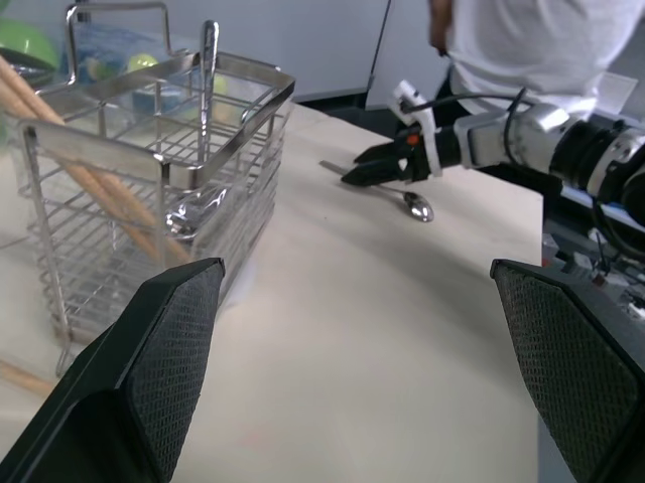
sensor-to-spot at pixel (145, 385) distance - 61 millimetres
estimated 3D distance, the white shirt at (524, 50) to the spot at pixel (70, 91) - 932 millimetres
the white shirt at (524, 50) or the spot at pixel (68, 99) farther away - The white shirt at (524, 50)
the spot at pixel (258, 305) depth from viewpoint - 298 millimetres
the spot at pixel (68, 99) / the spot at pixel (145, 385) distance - 175 millimetres
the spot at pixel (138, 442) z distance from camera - 60 millimetres
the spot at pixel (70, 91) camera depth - 182 millimetres
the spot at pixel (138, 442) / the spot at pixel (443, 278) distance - 348 millimetres
